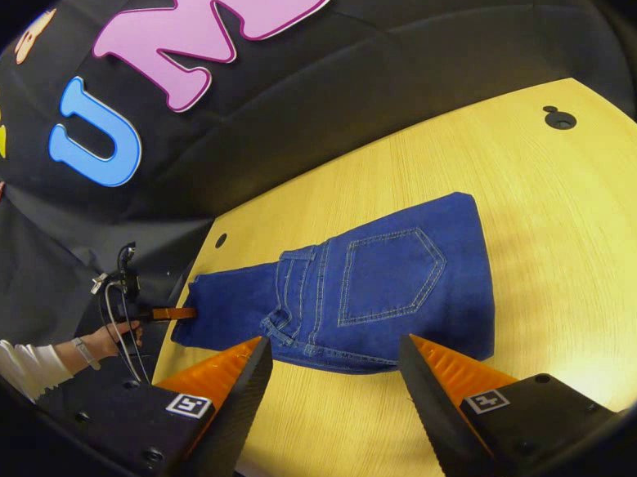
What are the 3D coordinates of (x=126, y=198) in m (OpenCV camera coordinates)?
(-0.570, -0.127, 0.612)

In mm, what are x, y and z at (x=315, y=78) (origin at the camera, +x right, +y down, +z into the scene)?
(-7, -302, 361)

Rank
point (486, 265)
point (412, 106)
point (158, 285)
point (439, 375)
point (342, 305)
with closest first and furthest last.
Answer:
point (439, 375), point (486, 265), point (342, 305), point (412, 106), point (158, 285)

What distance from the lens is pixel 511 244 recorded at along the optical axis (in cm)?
22.8

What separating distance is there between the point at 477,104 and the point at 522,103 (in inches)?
3.72

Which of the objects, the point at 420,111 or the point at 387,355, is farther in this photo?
the point at 420,111

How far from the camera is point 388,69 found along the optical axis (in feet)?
1.09

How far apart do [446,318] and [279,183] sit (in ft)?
1.77

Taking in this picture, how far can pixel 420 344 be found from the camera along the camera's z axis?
0.425 ft

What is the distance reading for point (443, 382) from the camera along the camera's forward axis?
88 millimetres

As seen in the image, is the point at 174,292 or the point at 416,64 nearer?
the point at 416,64

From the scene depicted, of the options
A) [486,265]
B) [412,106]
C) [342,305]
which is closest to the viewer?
[486,265]

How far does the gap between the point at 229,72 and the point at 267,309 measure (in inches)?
18.50

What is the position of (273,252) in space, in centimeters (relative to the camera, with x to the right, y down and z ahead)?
(-9.2, 3.4, 52.6)

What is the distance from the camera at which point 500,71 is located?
286mm

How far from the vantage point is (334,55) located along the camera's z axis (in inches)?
12.51

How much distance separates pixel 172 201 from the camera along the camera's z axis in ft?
2.19

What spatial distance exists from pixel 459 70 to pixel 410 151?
0.660 ft

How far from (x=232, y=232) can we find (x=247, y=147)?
0.982 feet

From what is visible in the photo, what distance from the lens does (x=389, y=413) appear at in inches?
8.13

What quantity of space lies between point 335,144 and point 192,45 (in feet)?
1.20

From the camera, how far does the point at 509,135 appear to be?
293mm
